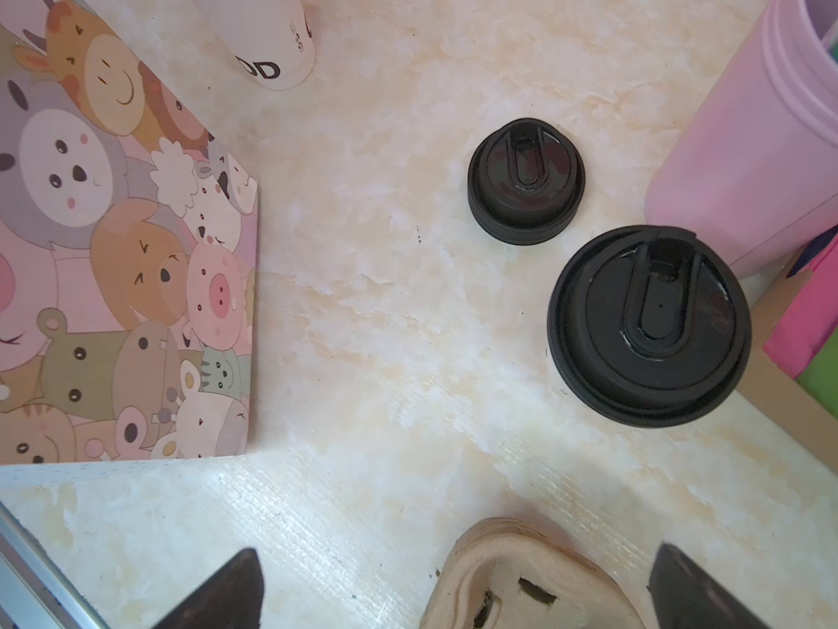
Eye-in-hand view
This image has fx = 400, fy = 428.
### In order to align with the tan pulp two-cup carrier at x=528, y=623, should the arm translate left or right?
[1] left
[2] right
2

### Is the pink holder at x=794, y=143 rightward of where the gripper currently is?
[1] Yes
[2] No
1

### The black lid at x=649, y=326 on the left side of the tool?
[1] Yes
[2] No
2

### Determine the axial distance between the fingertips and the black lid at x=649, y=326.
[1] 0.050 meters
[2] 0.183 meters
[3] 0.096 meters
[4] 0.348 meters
3

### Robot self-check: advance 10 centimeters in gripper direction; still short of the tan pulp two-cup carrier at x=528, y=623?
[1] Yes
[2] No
2

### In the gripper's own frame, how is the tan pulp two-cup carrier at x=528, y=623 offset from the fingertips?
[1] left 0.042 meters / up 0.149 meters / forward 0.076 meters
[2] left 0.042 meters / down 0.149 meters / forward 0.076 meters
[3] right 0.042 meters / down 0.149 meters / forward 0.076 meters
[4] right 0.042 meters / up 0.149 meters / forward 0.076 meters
3

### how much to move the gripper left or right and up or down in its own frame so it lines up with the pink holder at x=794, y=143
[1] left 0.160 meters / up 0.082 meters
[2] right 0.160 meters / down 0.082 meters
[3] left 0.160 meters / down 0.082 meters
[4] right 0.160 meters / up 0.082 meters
4

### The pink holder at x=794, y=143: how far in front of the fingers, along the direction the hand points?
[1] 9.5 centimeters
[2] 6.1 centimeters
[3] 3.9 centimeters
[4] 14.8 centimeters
4

